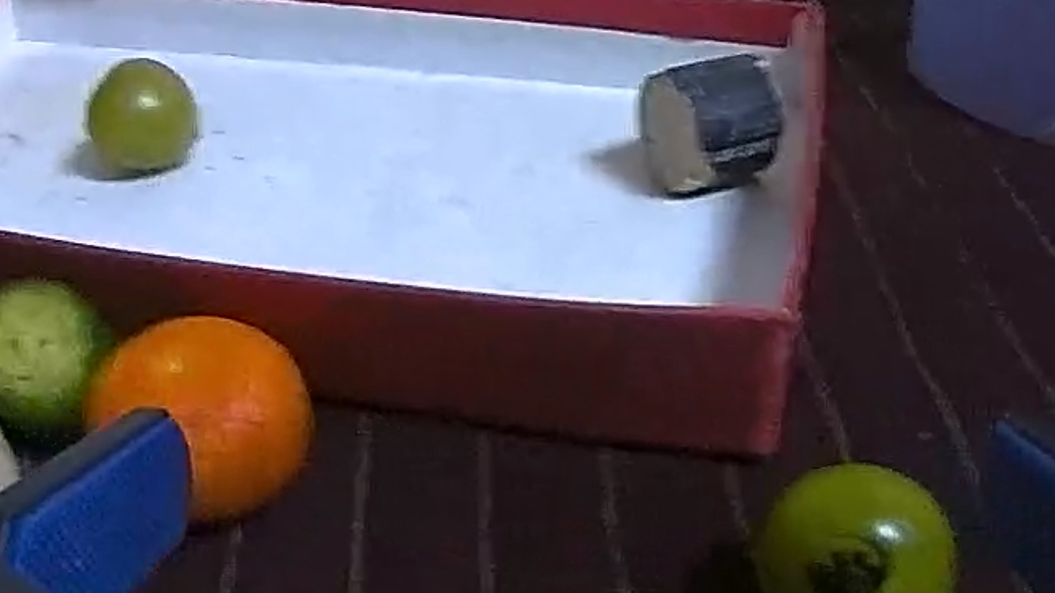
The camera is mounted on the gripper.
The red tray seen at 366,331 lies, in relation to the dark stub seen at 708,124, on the left side of it in the image.
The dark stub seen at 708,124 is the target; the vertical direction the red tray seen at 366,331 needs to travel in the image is up.
